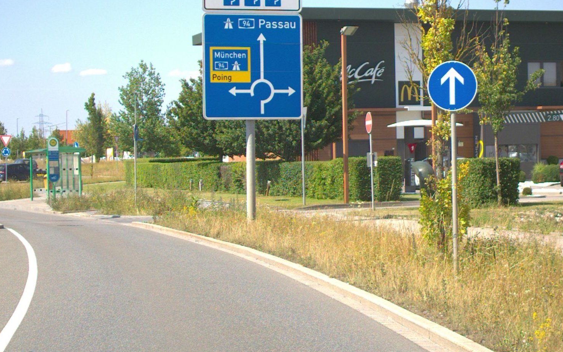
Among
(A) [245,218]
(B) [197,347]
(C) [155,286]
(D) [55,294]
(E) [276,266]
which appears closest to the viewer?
(B) [197,347]

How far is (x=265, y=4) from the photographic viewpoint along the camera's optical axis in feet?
107

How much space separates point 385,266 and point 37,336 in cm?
596

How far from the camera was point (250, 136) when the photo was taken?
5323 cm

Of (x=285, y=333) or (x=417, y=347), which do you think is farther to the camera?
(x=285, y=333)

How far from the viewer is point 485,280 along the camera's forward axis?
1300 cm

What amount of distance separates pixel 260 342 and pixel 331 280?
5797 millimetres

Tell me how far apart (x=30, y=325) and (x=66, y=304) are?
2.07 m

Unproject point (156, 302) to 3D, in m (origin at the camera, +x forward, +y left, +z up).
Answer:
(15.00, 1.42, -1.43)

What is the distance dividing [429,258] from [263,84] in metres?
16.3

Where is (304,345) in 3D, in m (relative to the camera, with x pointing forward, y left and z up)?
(11.34, -0.20, -1.45)

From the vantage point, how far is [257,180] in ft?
193

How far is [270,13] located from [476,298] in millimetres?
20589

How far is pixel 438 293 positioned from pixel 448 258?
3160 millimetres

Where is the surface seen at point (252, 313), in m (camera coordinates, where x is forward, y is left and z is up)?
(13.91, 0.31, -1.44)

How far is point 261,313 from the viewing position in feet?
45.6

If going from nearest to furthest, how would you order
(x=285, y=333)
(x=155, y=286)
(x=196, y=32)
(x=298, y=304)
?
(x=285, y=333)
(x=298, y=304)
(x=155, y=286)
(x=196, y=32)

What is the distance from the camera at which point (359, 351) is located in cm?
1104

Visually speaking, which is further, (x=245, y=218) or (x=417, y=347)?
(x=245, y=218)

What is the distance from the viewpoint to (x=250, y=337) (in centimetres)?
1186

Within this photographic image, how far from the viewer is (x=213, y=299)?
50.7ft

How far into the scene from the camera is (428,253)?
1646 centimetres

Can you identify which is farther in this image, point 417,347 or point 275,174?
point 275,174
